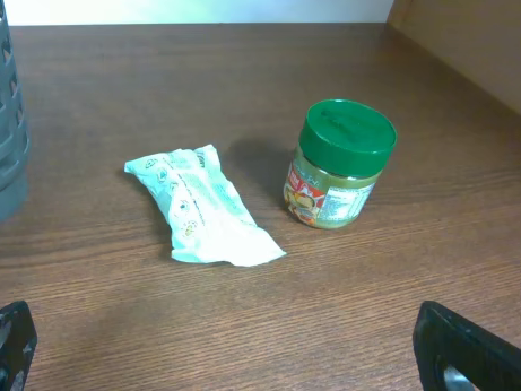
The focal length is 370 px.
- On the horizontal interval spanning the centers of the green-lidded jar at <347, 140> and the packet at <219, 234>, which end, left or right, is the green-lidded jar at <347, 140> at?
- Right.
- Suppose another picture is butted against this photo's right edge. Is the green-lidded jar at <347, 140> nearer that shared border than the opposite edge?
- Yes.
